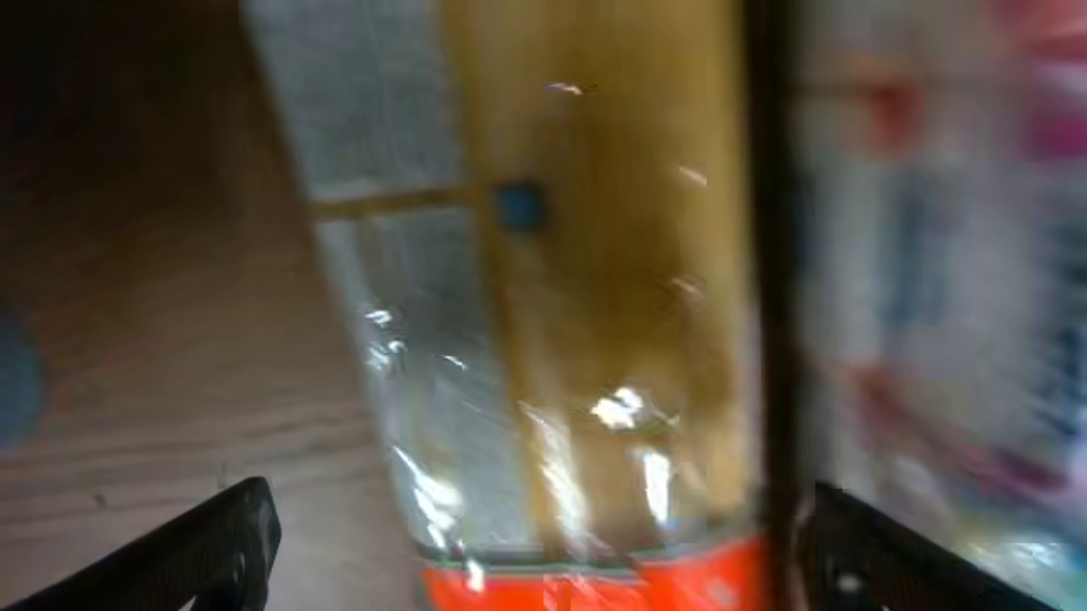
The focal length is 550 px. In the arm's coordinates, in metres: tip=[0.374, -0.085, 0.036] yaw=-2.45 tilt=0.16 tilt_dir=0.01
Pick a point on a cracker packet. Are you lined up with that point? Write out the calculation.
Cracker packet: pixel (578, 323)
Spot straight below the gripper: (548, 451)
Offset right in the picture ≈ 0.005 m
Offset up in the picture ≈ 0.027 m
Picture right, in the arm's axes = (cos(yaw), sin(yaw)) = (cos(-2.45), sin(-2.45)) = (-0.770, -0.638)
Picture up, in the arm's axes = (-sin(yaw), cos(yaw)) = (0.638, -0.770)
Move = offset right × picture right + offset up × picture up = 0.005 × (-0.770, -0.638) + 0.027 × (0.638, -0.770) = (0.013, -0.024) m
New position = tip + move = (0.374, -0.085) + (0.013, -0.024) = (0.387, -0.109) m
Distance to move = √(0.013² + (-0.024)²) = 0.027 m
Lined up (within 0.02 m)? 0.027 ≥ 0.02, so no
